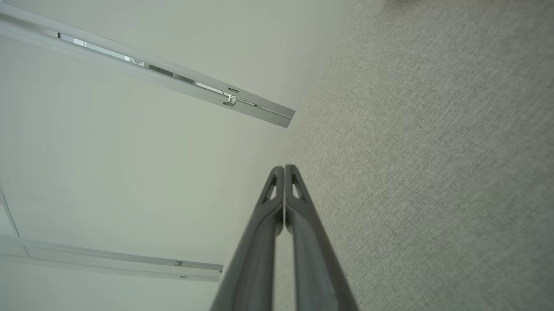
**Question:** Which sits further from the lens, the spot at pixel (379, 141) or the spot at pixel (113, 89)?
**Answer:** The spot at pixel (113, 89)

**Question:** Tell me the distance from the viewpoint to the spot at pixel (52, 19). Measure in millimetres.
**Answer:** 541 millimetres

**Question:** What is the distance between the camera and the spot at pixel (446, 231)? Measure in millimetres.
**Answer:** 131 millimetres

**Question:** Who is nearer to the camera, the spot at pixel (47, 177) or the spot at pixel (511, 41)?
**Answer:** The spot at pixel (511, 41)

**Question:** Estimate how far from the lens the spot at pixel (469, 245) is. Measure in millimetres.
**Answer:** 119 millimetres

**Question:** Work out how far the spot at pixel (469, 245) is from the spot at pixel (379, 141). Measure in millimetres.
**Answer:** 104 millimetres

